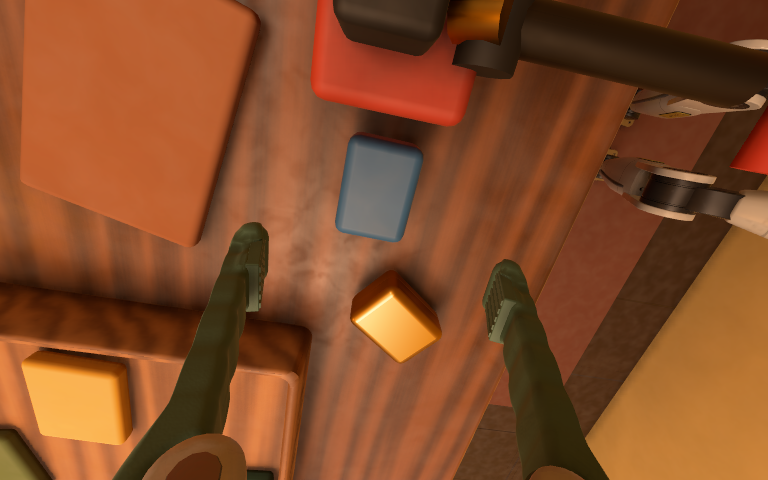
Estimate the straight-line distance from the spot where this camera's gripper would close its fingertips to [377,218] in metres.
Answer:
0.12

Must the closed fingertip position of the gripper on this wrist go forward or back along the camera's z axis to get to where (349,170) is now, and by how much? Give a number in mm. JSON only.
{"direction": "forward", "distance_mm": 95}

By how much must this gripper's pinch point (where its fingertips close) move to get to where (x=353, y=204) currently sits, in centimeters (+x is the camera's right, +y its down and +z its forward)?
(-2.7, -4.8, 10.7)

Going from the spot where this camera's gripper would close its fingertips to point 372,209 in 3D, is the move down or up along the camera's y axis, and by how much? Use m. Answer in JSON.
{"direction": "up", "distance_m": 0.043}

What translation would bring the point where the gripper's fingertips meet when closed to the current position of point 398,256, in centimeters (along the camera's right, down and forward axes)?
(1.9, 0.5, 18.5)

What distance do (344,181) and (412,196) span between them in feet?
0.21

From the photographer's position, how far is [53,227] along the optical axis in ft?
1.11

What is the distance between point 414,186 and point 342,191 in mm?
67

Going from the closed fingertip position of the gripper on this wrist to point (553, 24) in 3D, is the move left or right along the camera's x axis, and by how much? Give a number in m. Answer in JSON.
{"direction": "right", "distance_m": 0.107}

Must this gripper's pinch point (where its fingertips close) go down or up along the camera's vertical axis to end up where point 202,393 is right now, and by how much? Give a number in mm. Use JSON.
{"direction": "down", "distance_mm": 23}

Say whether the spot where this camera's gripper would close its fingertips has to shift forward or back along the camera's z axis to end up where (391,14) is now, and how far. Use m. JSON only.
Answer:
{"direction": "back", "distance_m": 0.021}

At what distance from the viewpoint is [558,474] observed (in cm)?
6.9

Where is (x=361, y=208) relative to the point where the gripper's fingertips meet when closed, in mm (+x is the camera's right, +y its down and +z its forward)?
(-19, -44, 108)

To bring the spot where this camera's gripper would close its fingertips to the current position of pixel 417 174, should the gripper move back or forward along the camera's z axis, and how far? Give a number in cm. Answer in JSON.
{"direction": "forward", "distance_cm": 10.0}

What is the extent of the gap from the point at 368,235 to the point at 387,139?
0.09 m

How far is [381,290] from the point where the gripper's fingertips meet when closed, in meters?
0.16

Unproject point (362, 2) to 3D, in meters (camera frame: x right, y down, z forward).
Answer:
(-0.011, -0.119, 0.153)

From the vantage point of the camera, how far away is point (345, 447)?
0.50m

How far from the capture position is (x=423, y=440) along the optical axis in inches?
19.46

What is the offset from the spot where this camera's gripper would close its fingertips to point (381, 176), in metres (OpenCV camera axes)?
(-0.001, -0.072, 0.097)
